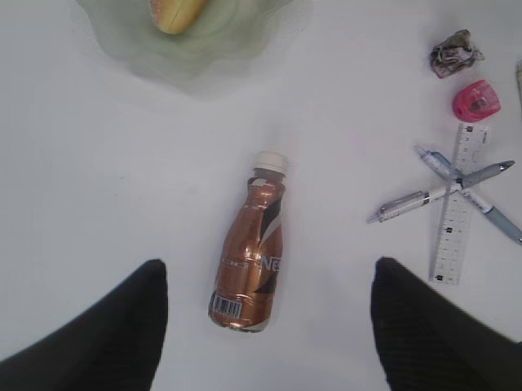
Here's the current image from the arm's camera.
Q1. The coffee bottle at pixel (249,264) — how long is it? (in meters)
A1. 0.166 meters.

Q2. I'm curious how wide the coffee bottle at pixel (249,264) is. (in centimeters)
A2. About 5.4 centimeters, judging by the image.

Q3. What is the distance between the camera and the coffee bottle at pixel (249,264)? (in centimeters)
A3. It's 35.8 centimeters away.

